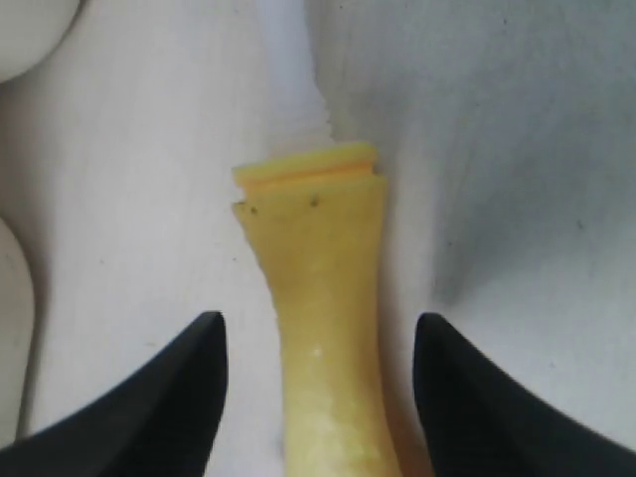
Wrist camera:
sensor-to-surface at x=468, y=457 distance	0.082m
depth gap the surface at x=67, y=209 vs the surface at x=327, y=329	0.056m
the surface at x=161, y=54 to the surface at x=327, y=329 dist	0.103m
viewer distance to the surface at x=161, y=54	0.157m
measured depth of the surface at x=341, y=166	0.113m
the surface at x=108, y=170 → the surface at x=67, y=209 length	0.022m
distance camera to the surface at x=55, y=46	0.167m
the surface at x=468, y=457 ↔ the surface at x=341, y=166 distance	0.063m
